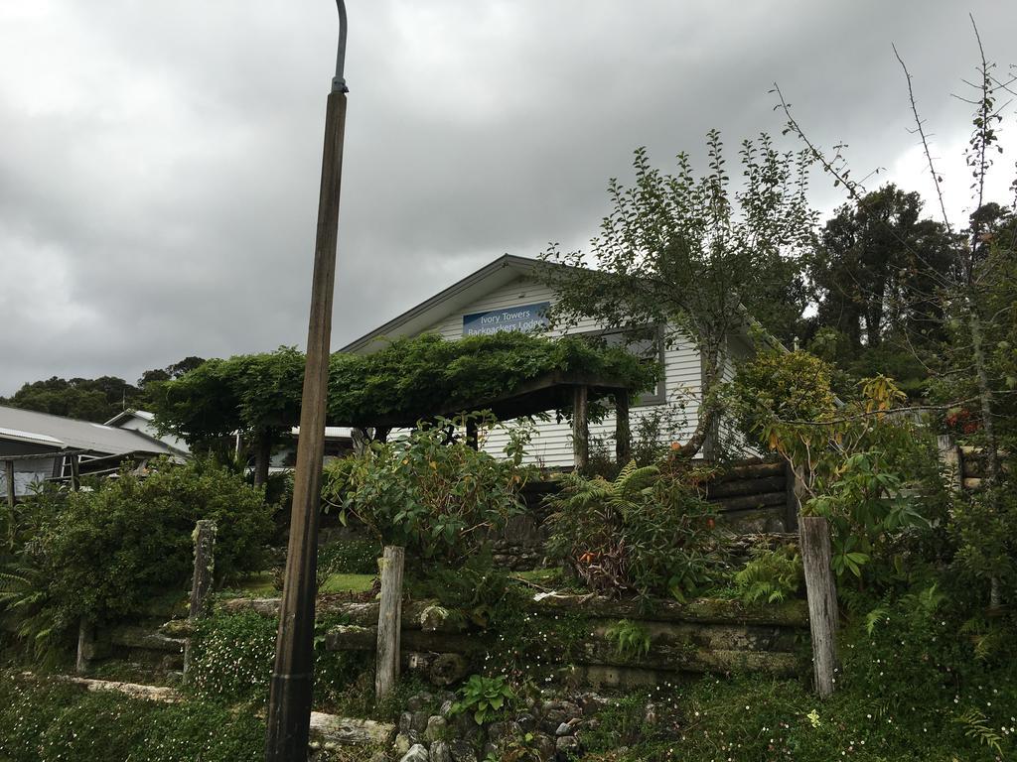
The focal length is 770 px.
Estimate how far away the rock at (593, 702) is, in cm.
655.1
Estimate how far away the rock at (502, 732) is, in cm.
637.9
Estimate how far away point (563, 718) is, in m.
6.461
